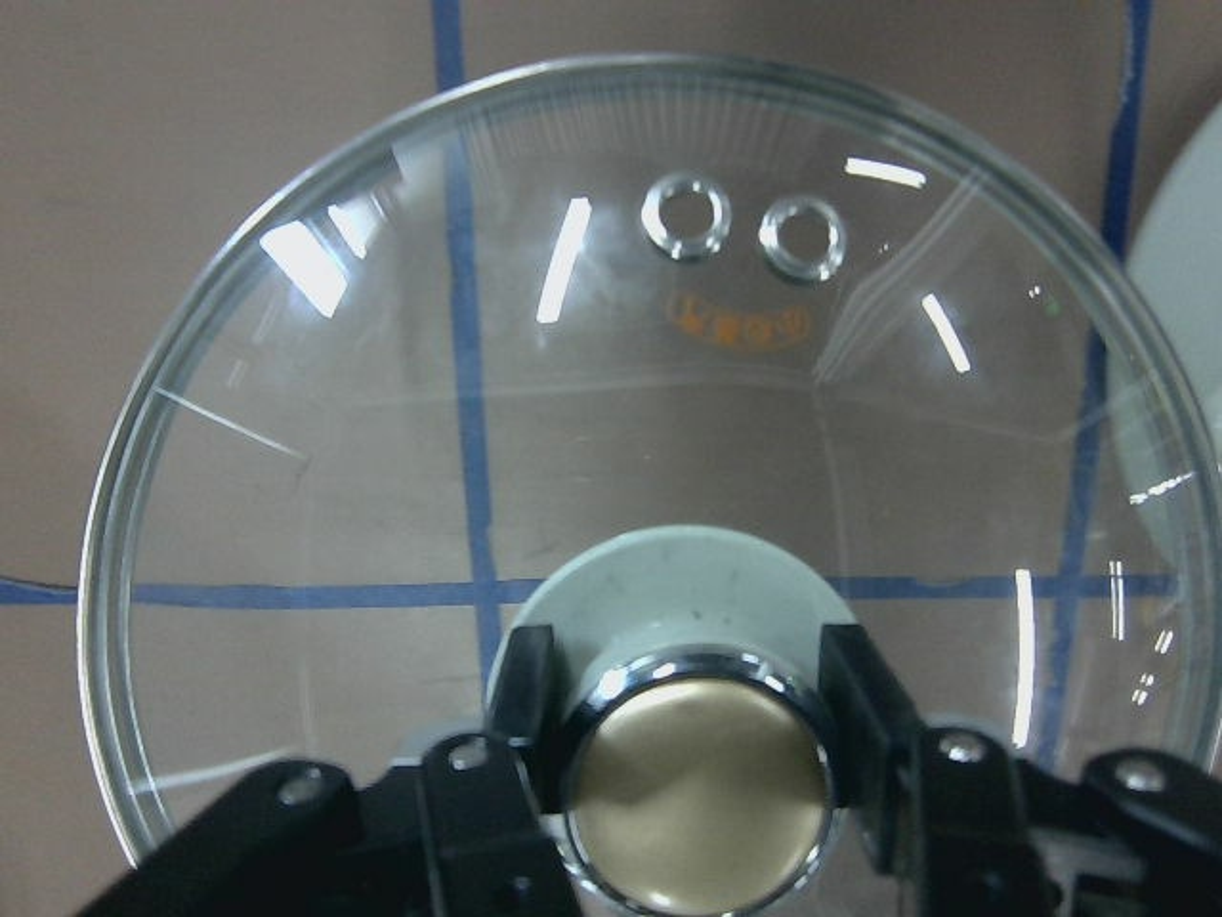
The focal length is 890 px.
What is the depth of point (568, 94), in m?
0.184
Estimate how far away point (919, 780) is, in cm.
10.1
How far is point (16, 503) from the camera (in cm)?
36.1
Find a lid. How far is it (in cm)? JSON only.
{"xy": [346, 520], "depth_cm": 33.5}
